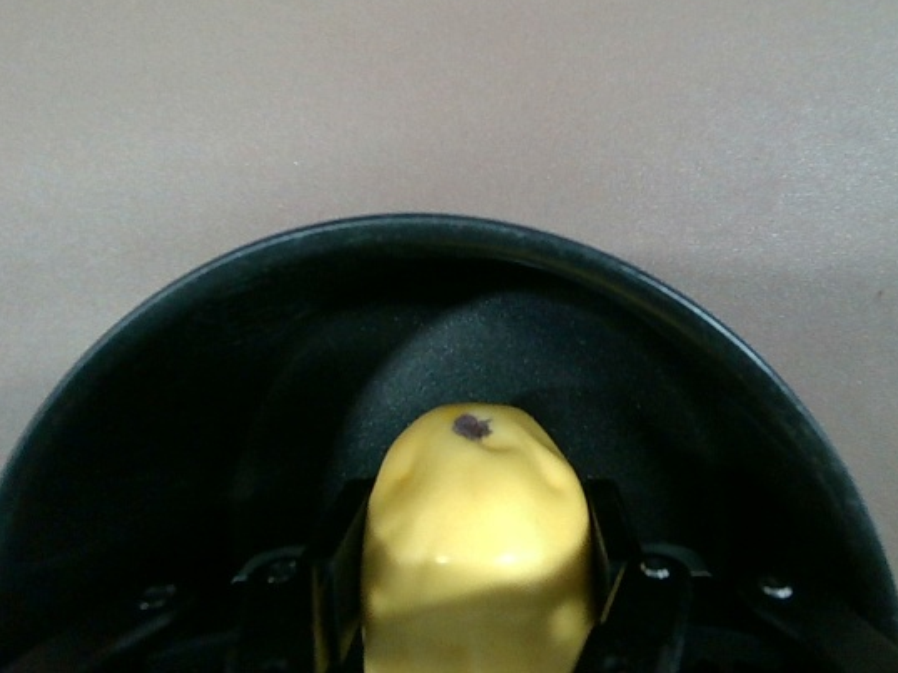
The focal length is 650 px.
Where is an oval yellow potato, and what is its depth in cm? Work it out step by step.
Pixel: (478, 526)
Edge pixels: (364, 538), (590, 538)
Span in the image = 590 - 364 = 226 px
Real span: about 4.3 cm
Distance from the camera = focal length * real span / span in the image = 650 * 4.3 / 226 = 12.4 cm
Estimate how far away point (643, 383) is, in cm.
18.6
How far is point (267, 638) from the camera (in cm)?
9.0
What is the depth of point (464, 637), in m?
0.11
